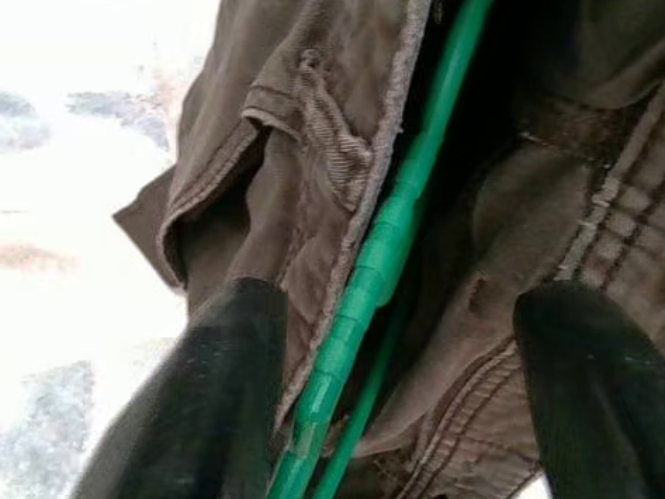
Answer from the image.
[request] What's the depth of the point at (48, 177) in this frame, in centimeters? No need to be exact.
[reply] 73 centimeters
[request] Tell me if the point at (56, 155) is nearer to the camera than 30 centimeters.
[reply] no
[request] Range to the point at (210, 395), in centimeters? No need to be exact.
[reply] 6 centimeters
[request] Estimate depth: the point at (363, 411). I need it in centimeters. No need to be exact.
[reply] 13 centimeters
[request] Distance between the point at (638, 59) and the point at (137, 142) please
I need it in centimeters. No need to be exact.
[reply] 77 centimeters
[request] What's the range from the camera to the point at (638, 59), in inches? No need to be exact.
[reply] 3 inches
